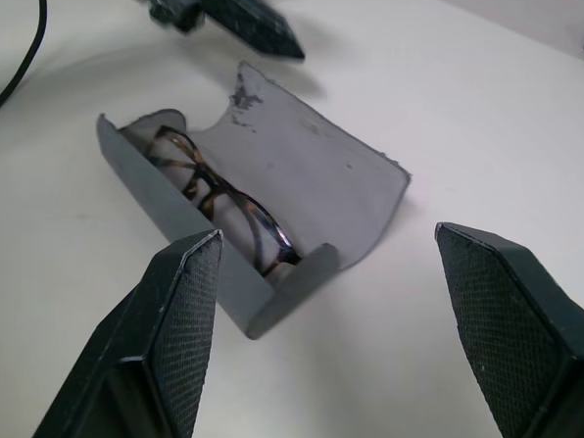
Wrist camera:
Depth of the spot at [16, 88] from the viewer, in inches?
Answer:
12.3 inches.
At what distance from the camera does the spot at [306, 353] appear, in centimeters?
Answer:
17.3 centimeters.
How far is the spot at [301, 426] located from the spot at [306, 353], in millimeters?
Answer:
31 millimeters.
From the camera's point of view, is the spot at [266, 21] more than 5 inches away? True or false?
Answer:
True.
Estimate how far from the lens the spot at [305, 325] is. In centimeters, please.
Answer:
18.2 centimeters.
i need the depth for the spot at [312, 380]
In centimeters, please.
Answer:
16.3 centimeters.
